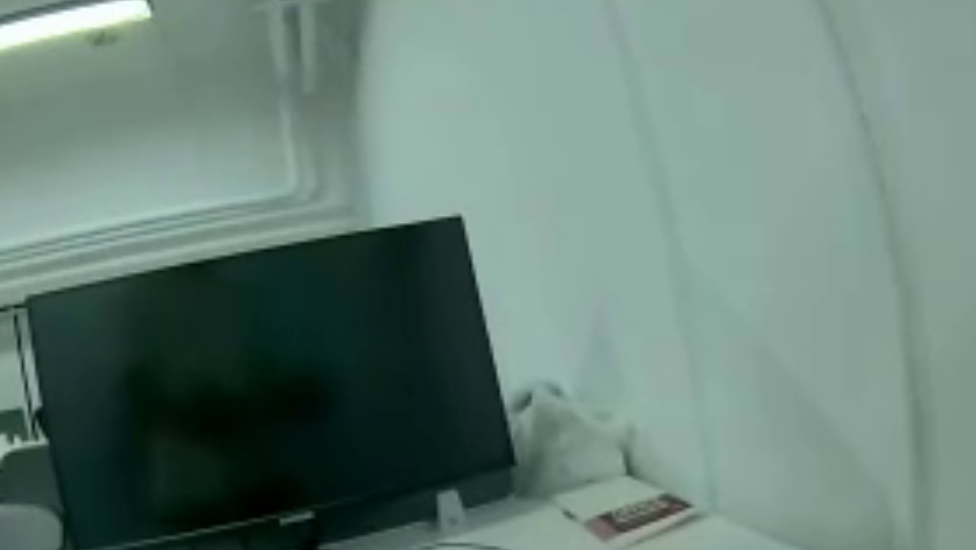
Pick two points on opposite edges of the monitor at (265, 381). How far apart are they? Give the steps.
Real size ≈ 33.7 cm
Edges: (241, 252), (290, 514)
Apparent size = √((290 − 241)² + (514 − 252)²) = 267 px
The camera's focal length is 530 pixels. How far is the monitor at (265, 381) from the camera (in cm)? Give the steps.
Depth = focal length × real size ÷ apparent size = 530 × 33.7 ÷ 267 = 66.9 cm
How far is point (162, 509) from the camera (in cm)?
59.4
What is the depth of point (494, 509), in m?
0.78
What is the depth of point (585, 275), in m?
0.90
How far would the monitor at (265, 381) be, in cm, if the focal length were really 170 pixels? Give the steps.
Depth = focal length × real size ÷ apparent size = 170 × 33.7 ÷ 267 = 21.5 cm
